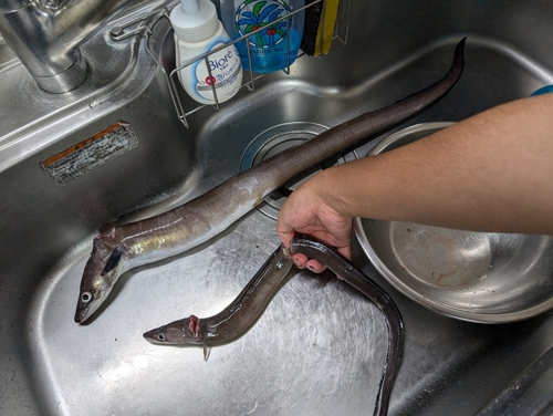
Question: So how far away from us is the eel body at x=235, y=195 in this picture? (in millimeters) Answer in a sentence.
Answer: That's 762 mm.

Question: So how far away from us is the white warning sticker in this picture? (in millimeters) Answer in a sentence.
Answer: That's 673 mm.

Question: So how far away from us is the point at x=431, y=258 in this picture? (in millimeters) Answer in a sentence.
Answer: That's 759 mm.

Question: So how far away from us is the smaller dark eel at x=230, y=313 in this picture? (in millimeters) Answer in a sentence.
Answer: That's 719 mm.

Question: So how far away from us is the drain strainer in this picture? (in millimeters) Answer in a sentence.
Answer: That's 850 mm.

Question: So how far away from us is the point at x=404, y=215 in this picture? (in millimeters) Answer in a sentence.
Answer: That's 543 mm.

